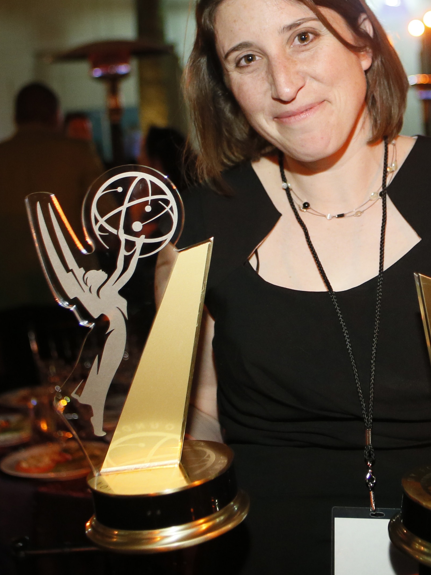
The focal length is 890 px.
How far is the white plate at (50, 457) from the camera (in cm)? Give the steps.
Endpoints: (0, 468), (86, 457)
Actual span: about 23.1 cm
Span in pixels = sqrt((86 - 0)^2 + (468 - 457)^2) = 87 px
Depth = focal length * actual span / span in pixels = 890 * 23.1 / 87 = 236.3 cm
